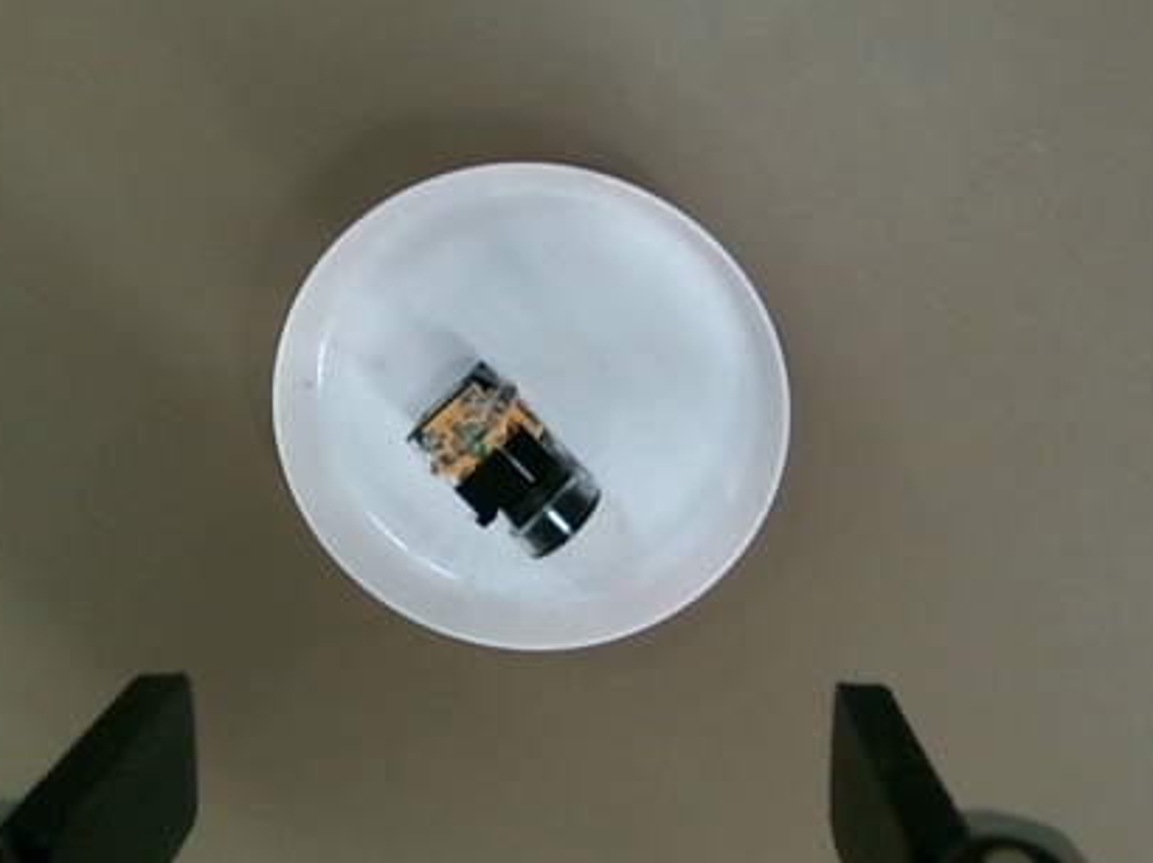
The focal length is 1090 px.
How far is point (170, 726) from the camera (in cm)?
14.2
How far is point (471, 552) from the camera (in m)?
0.415
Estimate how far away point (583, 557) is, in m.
0.411
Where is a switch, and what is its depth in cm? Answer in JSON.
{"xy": [513, 453], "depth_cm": 37.9}
